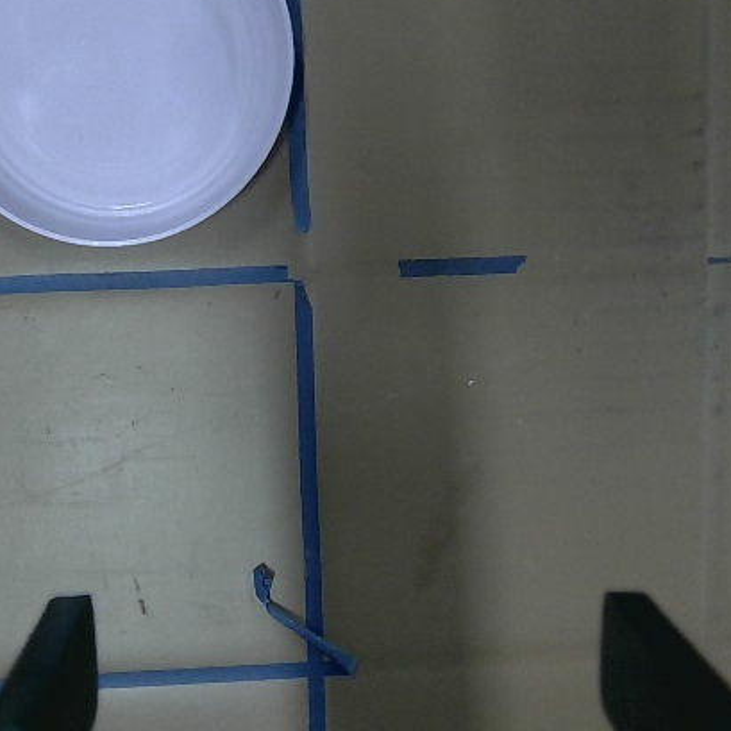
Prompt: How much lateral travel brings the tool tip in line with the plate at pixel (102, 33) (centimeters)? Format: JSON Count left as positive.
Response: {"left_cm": 11.5}

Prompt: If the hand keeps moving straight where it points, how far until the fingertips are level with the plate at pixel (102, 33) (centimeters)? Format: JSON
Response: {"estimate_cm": 31.5}

